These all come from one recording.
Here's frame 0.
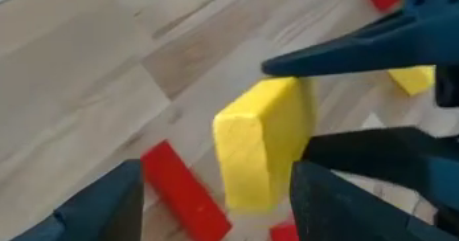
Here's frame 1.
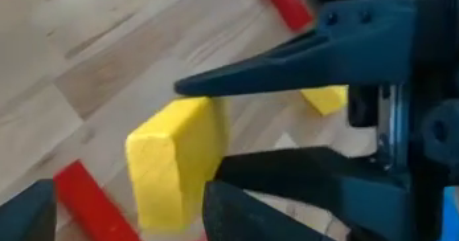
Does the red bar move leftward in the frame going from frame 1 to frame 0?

no

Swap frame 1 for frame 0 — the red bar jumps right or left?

right

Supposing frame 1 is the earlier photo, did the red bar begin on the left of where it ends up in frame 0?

yes

